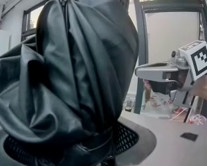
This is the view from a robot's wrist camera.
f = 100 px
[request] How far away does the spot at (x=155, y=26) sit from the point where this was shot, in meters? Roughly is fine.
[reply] 1.23 meters from the camera.
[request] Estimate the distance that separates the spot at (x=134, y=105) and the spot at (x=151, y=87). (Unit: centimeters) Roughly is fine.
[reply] approx 110 centimeters
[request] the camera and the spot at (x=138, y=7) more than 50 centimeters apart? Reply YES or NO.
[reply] YES.
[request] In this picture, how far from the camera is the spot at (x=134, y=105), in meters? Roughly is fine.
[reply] I'd estimate 1.35 meters.
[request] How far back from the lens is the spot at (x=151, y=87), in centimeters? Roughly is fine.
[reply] It's 32 centimeters away.
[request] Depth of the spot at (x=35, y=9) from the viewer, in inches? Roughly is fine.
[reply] It's 66 inches away.
